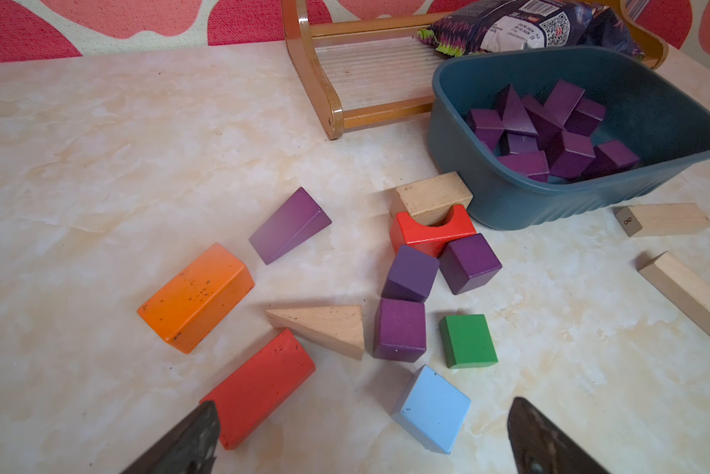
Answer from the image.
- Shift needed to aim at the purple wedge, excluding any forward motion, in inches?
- Shift it 2.1in left and 0.1in up.
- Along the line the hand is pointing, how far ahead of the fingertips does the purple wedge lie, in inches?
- Still 5.7in.
